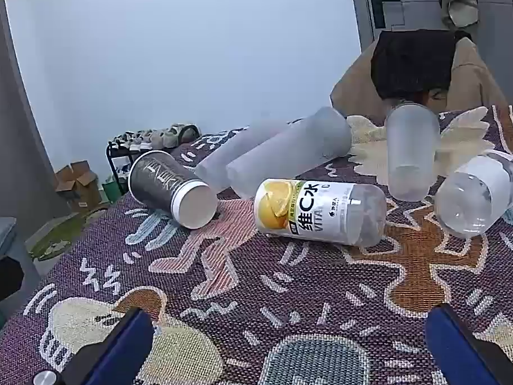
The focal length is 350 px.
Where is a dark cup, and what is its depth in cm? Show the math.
Location: (170, 185)
Edges: (159, 210), (189, 169)
Apparent size = sqrt((189 - 159)**2 + (210 - 169)**2) = 51 px
Physical size ~ 6.7 cm
Depth = focal length * physical size / apparent size = 350 * 6.7 / 51 = 46.0 cm
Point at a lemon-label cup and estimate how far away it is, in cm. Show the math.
Location: (316, 209)
Edges: (253, 206), (385, 218)
Apparent size = sqrt((385 - 253)**2 + (218 - 206)**2) = 133 px
Physical size ~ 13.6 cm
Depth = focal length * physical size / apparent size = 350 * 13.6 / 133 = 35.8 cm
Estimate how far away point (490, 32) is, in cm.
139.0
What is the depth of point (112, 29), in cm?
178.5
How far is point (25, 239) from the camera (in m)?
2.145
